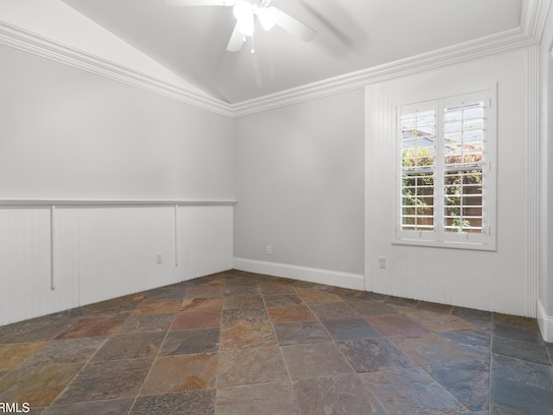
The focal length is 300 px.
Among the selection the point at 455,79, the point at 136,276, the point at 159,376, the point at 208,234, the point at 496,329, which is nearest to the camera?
the point at 159,376

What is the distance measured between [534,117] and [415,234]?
1.40 metres

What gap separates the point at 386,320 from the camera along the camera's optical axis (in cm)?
258

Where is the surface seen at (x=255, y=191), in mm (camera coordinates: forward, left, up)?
(4478, 300, 229)

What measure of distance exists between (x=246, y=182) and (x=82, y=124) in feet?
7.05

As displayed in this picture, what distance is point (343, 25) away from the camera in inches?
112

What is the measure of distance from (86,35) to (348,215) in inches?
133

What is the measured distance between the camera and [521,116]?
8.45 ft

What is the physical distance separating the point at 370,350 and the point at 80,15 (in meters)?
4.05

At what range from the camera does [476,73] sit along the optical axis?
2.80m

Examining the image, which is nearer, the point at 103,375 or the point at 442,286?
the point at 103,375

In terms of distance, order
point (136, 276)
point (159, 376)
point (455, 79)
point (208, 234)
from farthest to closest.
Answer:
point (208, 234)
point (136, 276)
point (455, 79)
point (159, 376)

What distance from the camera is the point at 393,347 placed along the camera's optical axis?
2105 millimetres

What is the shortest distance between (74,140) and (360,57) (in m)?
3.02

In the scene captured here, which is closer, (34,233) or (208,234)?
(34,233)

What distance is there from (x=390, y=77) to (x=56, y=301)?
401 centimetres

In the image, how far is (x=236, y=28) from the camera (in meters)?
2.43

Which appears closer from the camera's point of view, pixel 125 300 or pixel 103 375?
pixel 103 375

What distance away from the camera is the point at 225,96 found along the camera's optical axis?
4398mm

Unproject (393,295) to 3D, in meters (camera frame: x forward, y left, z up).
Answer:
(3.26, -1.27, -0.95)

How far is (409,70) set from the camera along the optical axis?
3144 mm

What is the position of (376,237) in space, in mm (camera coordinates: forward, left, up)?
(3365, -1118, -335)

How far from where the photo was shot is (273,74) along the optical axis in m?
3.75
